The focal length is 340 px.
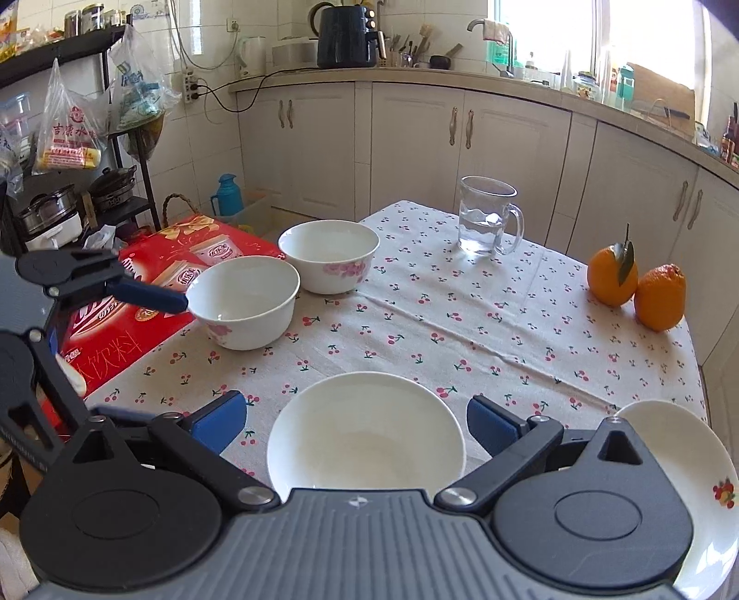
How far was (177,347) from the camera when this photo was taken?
12.26 inches

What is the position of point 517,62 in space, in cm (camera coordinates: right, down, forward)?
(72.6, -115.3, 111.4)

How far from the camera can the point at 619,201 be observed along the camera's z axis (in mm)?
825

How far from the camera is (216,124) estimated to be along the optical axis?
4.871 feet

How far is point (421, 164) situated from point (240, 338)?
114.3 centimetres

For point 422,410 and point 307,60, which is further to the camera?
point 307,60

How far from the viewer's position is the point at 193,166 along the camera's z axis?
1.505 m

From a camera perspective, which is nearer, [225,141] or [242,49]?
[242,49]

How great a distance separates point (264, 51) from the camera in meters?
1.344

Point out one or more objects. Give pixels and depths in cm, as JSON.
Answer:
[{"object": "cherry-print cloth", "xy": [462, 323], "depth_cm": 34.9}]

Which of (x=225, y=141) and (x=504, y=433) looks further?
(x=225, y=141)

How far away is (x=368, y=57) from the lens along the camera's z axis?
1.127m

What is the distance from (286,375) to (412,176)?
1.164 m

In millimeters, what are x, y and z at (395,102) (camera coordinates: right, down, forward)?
(140, -803, 1107)

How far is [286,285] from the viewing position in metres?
0.326

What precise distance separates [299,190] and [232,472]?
1.729m

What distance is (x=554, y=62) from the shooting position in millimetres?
1018

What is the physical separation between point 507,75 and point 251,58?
48.70 inches
